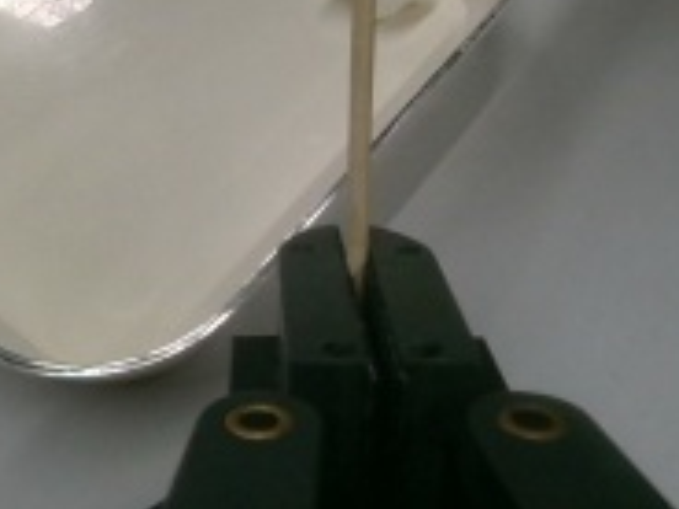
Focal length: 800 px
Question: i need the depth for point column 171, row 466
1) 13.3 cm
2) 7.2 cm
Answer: 1) 13.3 cm

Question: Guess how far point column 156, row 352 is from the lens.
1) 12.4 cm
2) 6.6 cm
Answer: 1) 12.4 cm

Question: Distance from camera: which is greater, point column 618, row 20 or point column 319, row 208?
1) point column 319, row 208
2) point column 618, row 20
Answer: 2) point column 618, row 20

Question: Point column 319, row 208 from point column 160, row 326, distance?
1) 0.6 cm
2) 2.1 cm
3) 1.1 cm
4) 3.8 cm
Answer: 4) 3.8 cm

